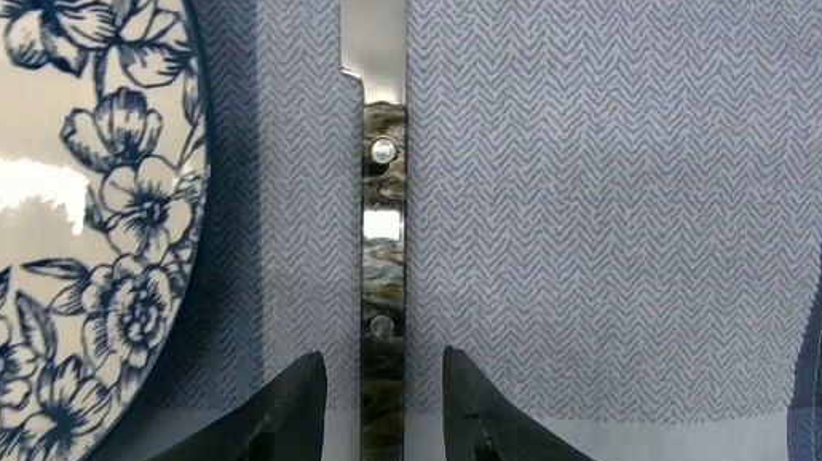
forward gap from the jaw tips along the tool axis to the mottled dark handle at <382, 275>: 1.1 in
the plate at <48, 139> offset from gripper (L/R): left 3.4 in
remaining TCP advance to the plate: 1.9 in
